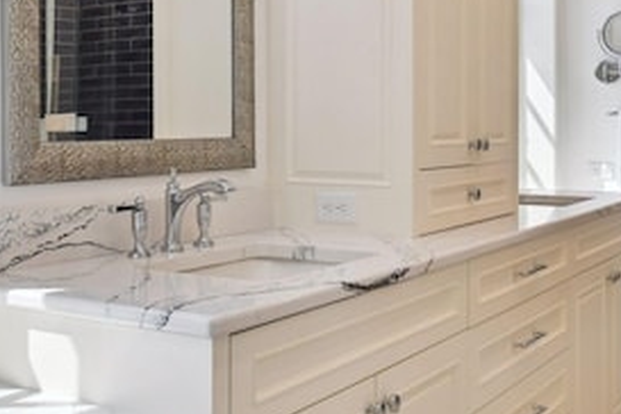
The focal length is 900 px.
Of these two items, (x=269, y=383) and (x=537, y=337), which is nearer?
(x=269, y=383)

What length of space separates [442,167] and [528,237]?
0.30m

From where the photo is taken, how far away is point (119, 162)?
200cm

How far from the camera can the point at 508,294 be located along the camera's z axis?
2.34m

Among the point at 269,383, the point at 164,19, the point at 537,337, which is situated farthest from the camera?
the point at 537,337

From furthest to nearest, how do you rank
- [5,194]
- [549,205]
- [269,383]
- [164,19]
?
[549,205], [164,19], [5,194], [269,383]

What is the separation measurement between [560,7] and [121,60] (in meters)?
3.03

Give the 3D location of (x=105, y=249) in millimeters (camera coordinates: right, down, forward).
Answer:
(-441, 88, 1953)

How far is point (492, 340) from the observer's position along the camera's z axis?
225 centimetres

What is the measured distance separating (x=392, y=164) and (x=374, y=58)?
28 cm

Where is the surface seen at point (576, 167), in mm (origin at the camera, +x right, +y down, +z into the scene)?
(1334, -203, 4472)

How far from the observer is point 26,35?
175cm

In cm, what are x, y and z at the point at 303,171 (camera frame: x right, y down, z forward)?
(-2, -10, 243)

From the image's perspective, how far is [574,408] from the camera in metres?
2.87

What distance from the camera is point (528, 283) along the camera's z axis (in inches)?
97.4

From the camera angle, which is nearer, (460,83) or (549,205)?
(460,83)

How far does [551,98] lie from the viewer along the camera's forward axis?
4.46m

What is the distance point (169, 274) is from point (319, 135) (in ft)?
2.47

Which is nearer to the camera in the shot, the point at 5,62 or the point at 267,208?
the point at 5,62

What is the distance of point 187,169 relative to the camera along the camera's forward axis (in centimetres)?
220

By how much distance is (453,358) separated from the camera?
206 cm

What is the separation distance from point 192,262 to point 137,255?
0.12m

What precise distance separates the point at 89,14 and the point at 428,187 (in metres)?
0.96
